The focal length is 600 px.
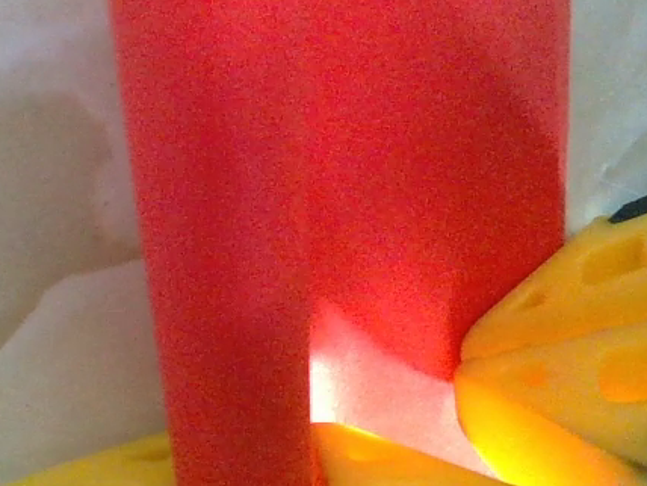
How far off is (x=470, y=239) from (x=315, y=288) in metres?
0.03

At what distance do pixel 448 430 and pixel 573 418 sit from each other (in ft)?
0.12

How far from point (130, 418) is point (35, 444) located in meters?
0.01

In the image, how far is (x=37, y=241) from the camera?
7.0 cm

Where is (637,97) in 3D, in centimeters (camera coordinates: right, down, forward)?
(5.7, -2.6, 11.4)

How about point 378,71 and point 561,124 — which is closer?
point 378,71

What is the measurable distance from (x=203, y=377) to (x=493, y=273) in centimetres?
6.4

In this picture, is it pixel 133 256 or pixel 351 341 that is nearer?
pixel 133 256

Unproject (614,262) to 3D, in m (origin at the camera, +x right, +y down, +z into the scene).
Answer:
(0.049, 0.003, 0.107)

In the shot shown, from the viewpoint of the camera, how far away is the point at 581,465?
0.08 metres

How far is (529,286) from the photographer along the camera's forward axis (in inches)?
4.31

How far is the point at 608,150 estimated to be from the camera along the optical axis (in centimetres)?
11.5

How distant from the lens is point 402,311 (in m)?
0.10

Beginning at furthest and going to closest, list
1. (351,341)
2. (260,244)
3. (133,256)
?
(351,341)
(133,256)
(260,244)

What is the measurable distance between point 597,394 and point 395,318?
0.101 ft

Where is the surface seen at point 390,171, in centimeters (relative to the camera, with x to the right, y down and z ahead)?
(1.0, -1.1, 9.2)

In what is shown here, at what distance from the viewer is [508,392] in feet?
0.30

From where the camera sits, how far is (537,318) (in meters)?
0.10

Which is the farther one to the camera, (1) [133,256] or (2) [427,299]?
(2) [427,299]

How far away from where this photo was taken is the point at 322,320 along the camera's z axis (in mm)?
93

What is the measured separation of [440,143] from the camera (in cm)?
9.5

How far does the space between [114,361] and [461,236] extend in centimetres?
5.9

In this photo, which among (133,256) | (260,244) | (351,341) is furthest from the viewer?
(351,341)
